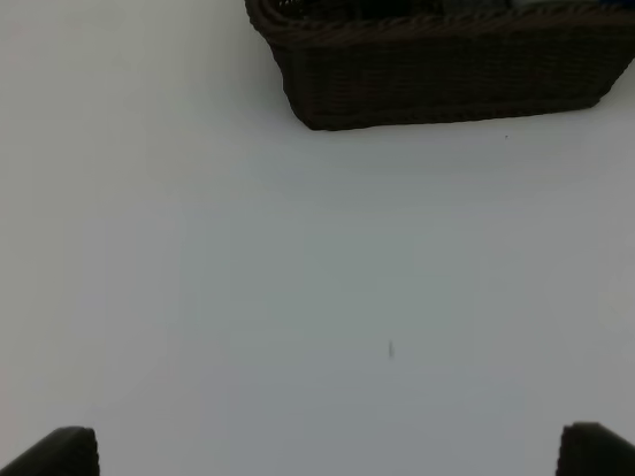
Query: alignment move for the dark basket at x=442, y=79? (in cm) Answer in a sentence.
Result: To line the gripper up with the dark basket, it should move 9 centimeters to the right and 1 centimeter up.
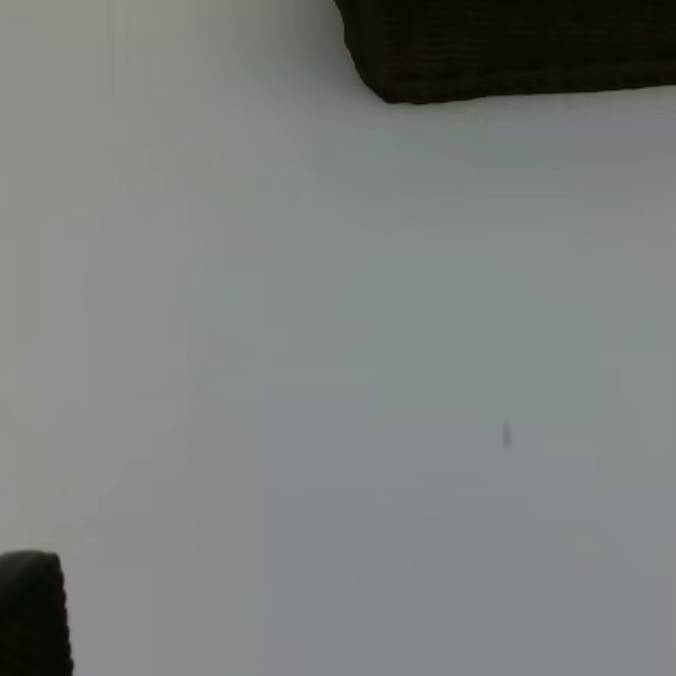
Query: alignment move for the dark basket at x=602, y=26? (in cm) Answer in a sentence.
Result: To line the gripper up with the dark basket, it should move 10 centimeters to the right and 1 centimeter up.
